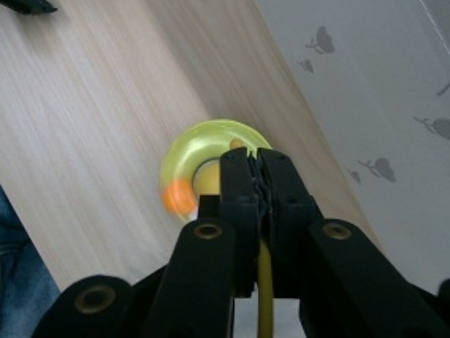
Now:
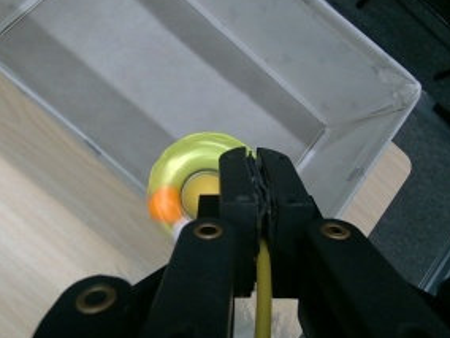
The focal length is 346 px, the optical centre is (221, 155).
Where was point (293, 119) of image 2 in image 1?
out of view
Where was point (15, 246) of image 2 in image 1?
[145, 177]
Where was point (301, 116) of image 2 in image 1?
out of view
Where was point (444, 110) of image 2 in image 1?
out of view
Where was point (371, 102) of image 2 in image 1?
out of view
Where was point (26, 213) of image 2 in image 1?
[174, 136]
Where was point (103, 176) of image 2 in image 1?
[295, 123]
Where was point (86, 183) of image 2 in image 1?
[268, 123]
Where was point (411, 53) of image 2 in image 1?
out of view
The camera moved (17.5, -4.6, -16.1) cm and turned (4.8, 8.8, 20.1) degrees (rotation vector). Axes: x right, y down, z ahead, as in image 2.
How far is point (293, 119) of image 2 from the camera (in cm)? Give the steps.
Same point in image 1: out of view, so can't triangulate
Estimated depth ≈ 53.9 cm
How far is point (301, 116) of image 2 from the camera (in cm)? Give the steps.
Same point in image 1: out of view, so can't triangulate
Estimated depth ≈ 54.2 cm
